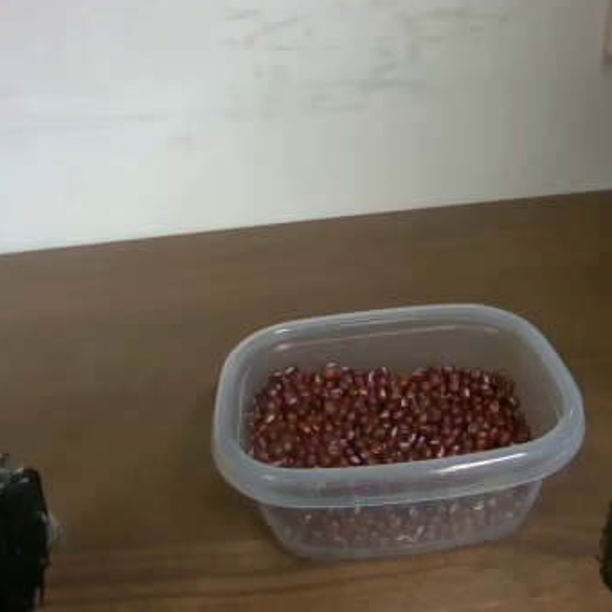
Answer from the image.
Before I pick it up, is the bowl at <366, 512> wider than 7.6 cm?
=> yes
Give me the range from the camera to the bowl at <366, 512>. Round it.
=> 10 in
